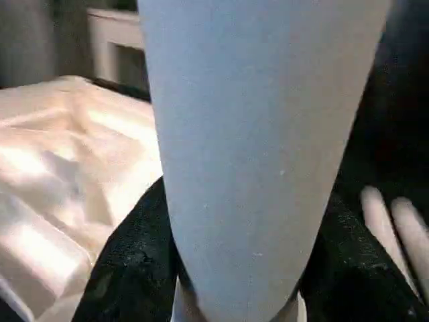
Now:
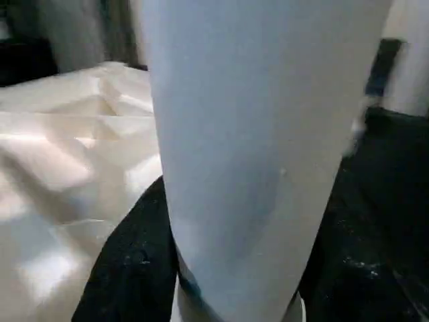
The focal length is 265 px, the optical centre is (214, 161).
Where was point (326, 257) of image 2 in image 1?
on the gripper
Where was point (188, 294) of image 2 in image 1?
on the gripper
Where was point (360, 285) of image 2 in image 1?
on the gripper
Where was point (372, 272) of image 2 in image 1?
on the gripper
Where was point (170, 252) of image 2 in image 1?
on the gripper
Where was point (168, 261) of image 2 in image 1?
on the gripper
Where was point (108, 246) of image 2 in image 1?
on the gripper
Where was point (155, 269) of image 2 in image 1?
on the gripper
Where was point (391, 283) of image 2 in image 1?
on the gripper
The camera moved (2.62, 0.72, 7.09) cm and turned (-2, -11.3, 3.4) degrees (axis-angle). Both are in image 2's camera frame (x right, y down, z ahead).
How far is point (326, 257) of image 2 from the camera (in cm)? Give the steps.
In image 1: it moves with the camera, so can't triangulate
Estimated depth ≈ 6.7 cm
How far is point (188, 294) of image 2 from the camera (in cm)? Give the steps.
In image 1: it moves with the camera, so can't triangulate
Estimated depth ≈ 7.9 cm
